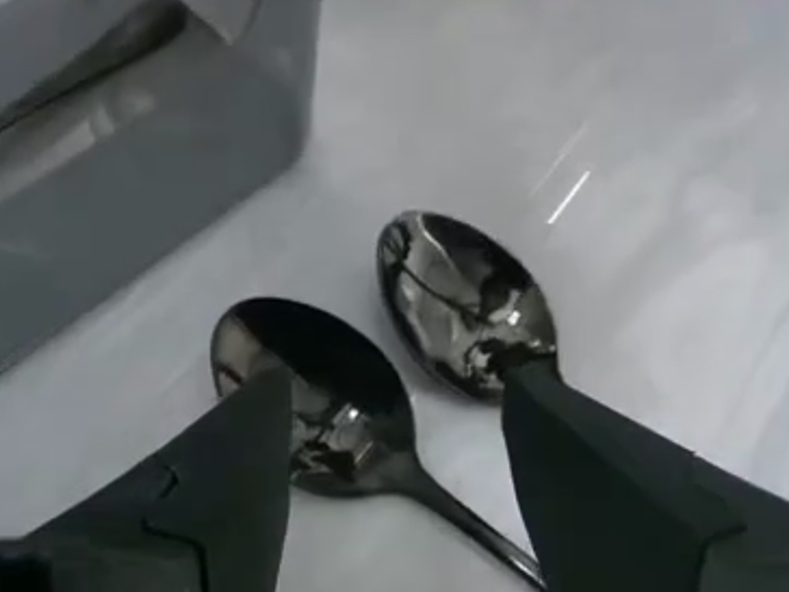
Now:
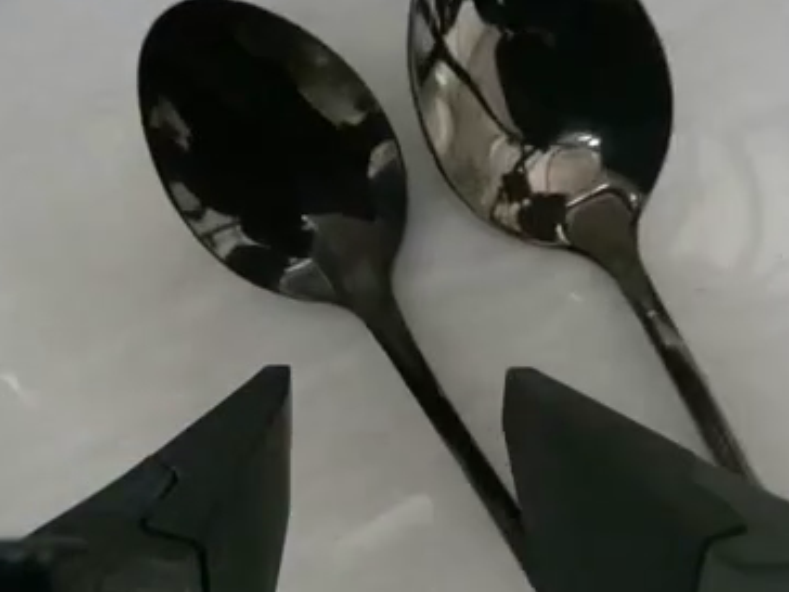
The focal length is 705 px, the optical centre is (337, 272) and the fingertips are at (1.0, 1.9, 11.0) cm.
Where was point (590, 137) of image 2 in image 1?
[516, 315]
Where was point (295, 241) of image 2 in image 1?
[345, 461]
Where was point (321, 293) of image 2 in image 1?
[375, 487]
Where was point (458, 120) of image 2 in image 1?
[427, 327]
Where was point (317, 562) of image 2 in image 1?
out of view
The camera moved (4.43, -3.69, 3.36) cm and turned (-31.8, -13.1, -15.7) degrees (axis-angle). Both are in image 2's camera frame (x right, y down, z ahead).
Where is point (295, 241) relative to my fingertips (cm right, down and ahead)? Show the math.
Match in image 1: (345, 461)
Lens distortion: small
Without the rotation = (345, 461) rotated by (31.8, 13.1, 15.7) degrees = (515, 81)
Parallax in x = 515 − 295 = 220 px
Pixels from centre = 515 − 337 = 178 px
Depth = (focal length × move right − pixels from centre × move ahead) / parallax = (705 × 4.43 − 178 × 3.36) / 220 = (3123.15 − 598.08) / 220 = 2525.07 / 220 = 11.5 cm
Right of the camera = (x − centre x) × depth / focal length = (295 − 337) × 11.5 / 705 = -0.7 cm
Down from the camera = (y − centre y) × depth / focal length = (241 − 272) × 11.5 / 705 = -0.5 cm
Offset = (right, down, depth) − fingertips = (-0.7, -0.5, 11.5) − (1.0, 1.9, 11.0) = (-1.7, -2.4, 0.5) cm
Between the fingers? no
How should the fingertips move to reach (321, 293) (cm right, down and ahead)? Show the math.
Match in image 1: (375, 487)
Lens distortion: small
Without the rotation = (375, 487) rotated by (31.8, 13.1, 15.7) degrees = (535, 115)
Parallax in x = 535 − 321 = 214 px
Pixels from centre = 535 − 337 = 198 px
Depth = (focal length × move right − pixels from centre × move ahead) / parallax = (705 × 4.43 − 198 × 3.36) / 214 = (3123.15 − 665.28) / 214 = 2457.87 / 214 = 11.5 cm
Right of the camera = (x − centre x) × depth / focal length = (321 − 337) × 11.5 / 705 = -0.3 cm
Down from the camera = (y − centre y) × depth / focal length = (293 − 272) × 11.5 / 705 = 0.3 cm
Offset = (right, down, depth) − fingertips = (-0.3, 0.3, 11.5) − (1.0, 1.9, 11.0) = (-1.3, -1.6, 0.5) cm
Between the fingers? maybe
